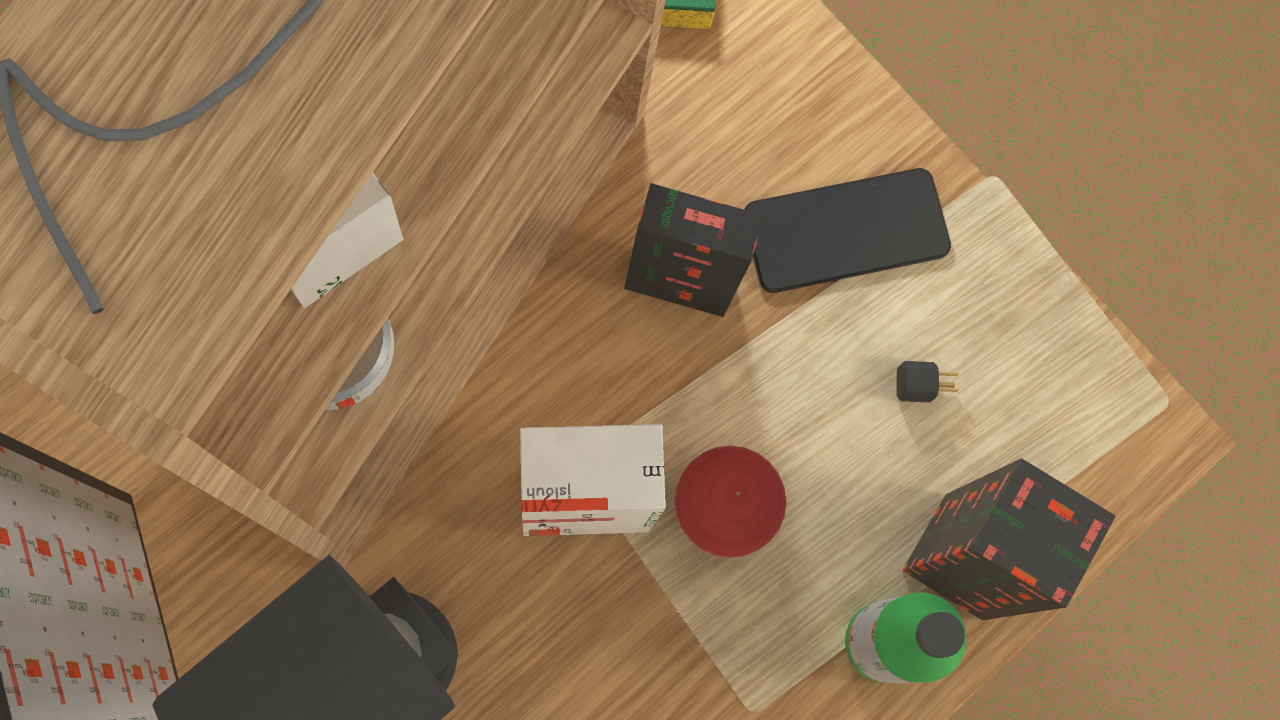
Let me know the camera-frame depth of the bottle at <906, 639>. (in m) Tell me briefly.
Estimated at 1.058 meters.
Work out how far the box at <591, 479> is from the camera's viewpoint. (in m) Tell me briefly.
1.047 meters or so.
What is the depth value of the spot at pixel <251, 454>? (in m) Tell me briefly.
Looks like 0.807 meters.
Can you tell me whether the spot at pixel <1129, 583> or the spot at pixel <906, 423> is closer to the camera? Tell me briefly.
The spot at pixel <906, 423>, by the look of it.
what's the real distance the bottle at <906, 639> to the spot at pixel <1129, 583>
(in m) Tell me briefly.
Close to 0.955 meters.
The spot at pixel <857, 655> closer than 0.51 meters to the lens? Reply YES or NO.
NO.
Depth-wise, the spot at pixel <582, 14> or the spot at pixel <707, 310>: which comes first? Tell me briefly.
The spot at pixel <582, 14> is nearer the lens.
